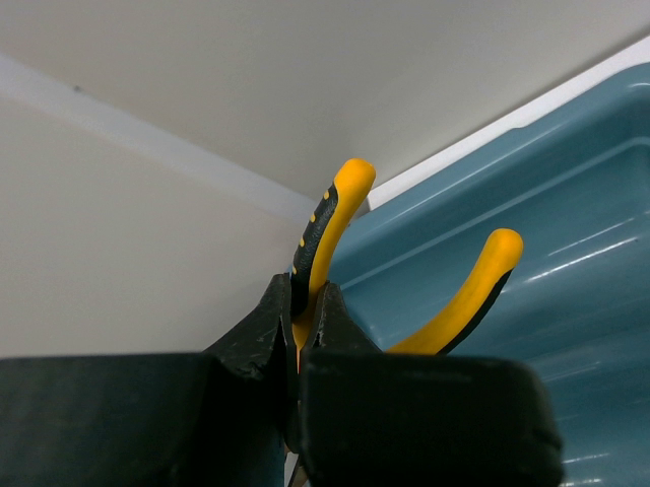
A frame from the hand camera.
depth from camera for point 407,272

12.8 in.

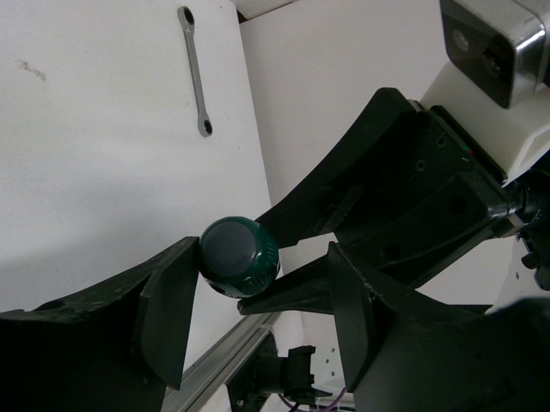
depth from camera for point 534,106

5.0 in.

